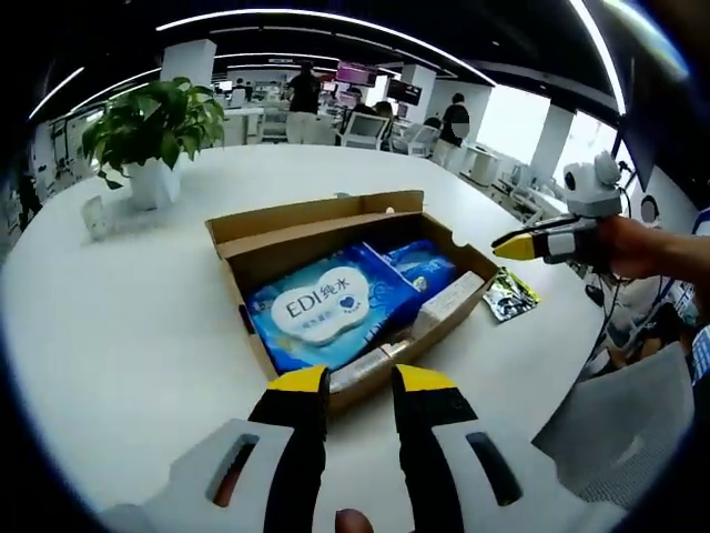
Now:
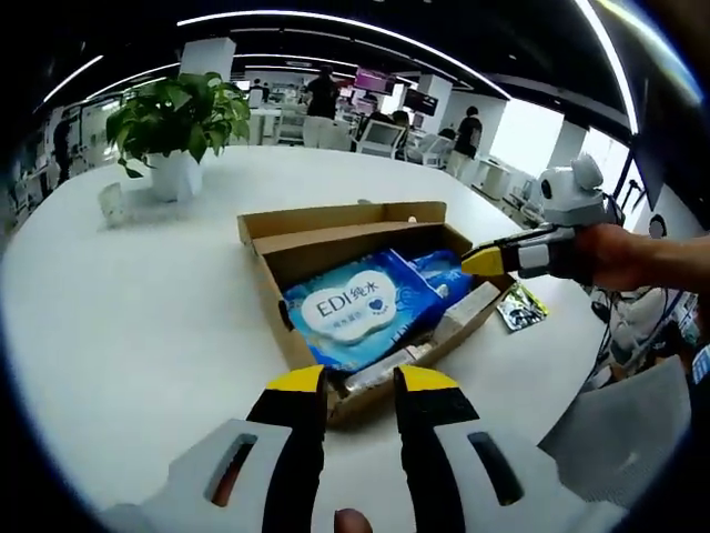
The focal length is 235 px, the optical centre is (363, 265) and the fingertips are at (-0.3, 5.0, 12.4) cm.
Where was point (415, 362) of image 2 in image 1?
[391, 361]
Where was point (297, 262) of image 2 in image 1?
[267, 262]
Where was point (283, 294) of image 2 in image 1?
[247, 298]
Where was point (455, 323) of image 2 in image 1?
[432, 318]
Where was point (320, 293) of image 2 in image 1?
[289, 293]
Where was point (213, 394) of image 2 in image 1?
[193, 399]
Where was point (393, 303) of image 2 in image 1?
[366, 299]
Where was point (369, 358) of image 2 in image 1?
[341, 359]
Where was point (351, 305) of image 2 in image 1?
[321, 305]
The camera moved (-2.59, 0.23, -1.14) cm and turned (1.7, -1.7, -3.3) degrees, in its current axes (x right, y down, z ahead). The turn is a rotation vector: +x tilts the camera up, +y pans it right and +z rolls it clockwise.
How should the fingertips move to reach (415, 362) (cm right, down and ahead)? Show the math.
Match in image 1: (391, 361)
Lens distortion: too large to triangulate
Estimated depth ≈ 18.9 cm
Right of the camera ≈ 4.5 cm
Down from the camera ≈ 8.5 cm
From the fingertips = (right, down, depth) - fingertips = (4.5, 8.5, 18.9) - (-0.3, 5.0, 12.4) = (4.8, 3.5, 6.5) cm
Between the fingers? no
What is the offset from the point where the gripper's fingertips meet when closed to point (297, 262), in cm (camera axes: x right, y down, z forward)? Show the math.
Match in image 1: (267, 262)
Lens distortion: too large to triangulate
Estimated depth ≈ 24.2 cm
Right of the camera = (x - centre x) * depth / focal length = (297 - 363) * 24.2 / 235 = -6.8 cm
Down from the camera = (y - centre y) * depth / focal length = (262 - 265) * 24.2 / 235 = -0.3 cm
From the fingertips = (right, down, depth) - fingertips = (-6.8, -0.3, 24.2) - (-0.3, 5.0, 12.4) = (-6.5, -5.3, 11.8) cm
Between the fingers? no
